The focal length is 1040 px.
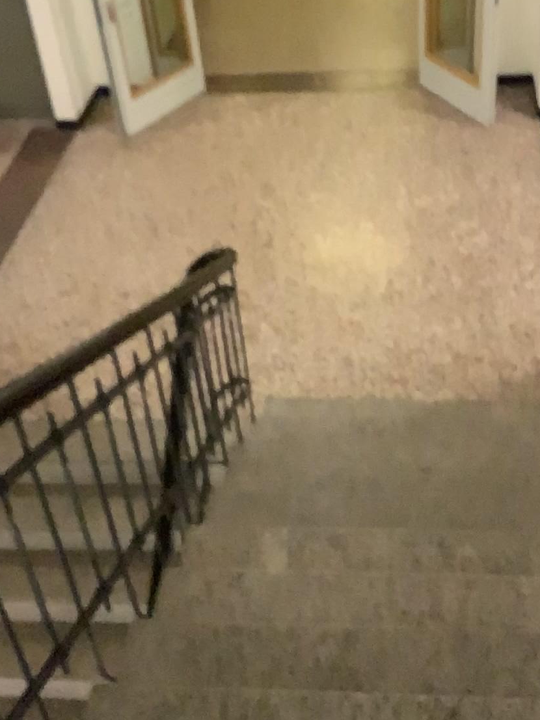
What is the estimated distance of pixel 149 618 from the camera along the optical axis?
3.03 metres

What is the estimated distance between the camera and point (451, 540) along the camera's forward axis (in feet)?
11.5

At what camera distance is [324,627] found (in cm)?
293

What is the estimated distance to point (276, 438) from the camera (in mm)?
4768

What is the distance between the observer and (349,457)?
175 inches

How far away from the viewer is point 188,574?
3339 mm

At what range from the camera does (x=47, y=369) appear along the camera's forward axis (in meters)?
2.33

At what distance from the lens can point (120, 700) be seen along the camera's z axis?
8.47 ft

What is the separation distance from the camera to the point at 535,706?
249 centimetres
